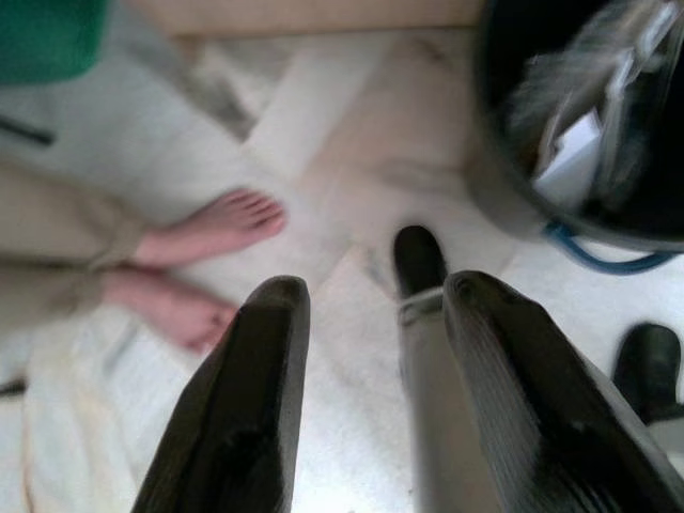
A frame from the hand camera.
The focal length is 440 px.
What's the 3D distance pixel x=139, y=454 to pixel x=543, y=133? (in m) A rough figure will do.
0.73 m
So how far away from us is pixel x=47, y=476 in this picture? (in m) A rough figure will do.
0.72 m
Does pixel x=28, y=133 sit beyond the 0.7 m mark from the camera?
Yes
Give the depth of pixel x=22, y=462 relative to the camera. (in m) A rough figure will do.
0.73 m
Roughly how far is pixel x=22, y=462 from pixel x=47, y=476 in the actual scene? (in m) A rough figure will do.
0.05 m
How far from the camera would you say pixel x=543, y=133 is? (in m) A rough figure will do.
0.36 m
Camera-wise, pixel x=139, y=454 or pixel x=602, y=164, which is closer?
Pixel x=602, y=164
